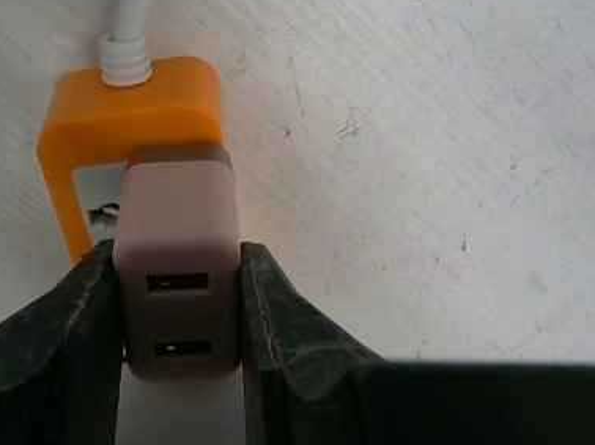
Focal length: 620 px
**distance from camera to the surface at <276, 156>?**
19.8 cm

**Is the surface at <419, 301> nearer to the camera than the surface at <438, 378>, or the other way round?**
The surface at <438, 378>

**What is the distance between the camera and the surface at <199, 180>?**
13.7 cm

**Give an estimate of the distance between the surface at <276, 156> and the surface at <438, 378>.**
16.6 cm

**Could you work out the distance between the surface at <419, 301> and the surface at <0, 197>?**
15.7 cm

